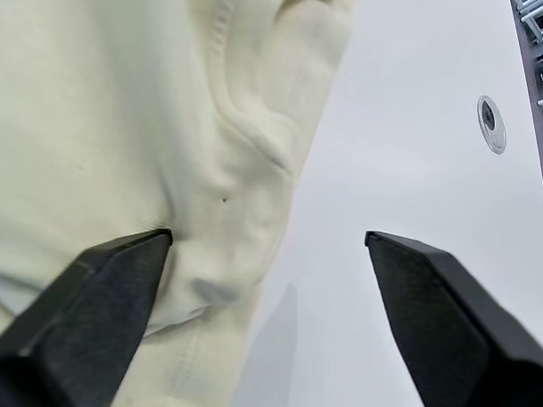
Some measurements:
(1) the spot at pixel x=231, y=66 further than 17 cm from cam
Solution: no
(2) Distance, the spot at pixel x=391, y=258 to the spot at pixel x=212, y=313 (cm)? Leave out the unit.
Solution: 6
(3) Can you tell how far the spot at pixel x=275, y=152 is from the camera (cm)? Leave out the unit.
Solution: 10
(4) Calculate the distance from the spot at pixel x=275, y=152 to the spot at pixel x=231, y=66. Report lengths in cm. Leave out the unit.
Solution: 4
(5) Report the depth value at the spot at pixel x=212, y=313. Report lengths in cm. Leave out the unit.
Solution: 10
